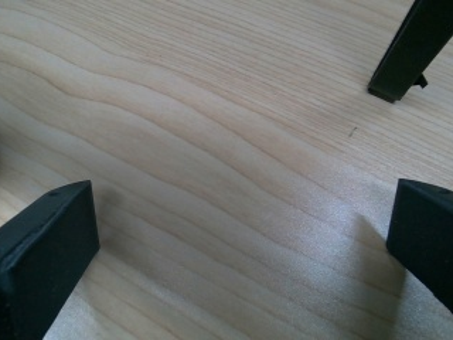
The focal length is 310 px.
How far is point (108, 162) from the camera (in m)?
0.099
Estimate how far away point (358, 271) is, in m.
0.083
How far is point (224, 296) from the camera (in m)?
0.080
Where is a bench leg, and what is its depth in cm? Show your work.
Location: (416, 47)
Edge pixels: (399, 29), (437, 54)
Size in the image = sqrt((437 - 399)**2 + (54 - 29)**2) = 45 px
Real size ~ 1.3 cm
Distance from the camera = focal length * real size / size in the image = 310 * 1.3 / 45 = 9.0 cm
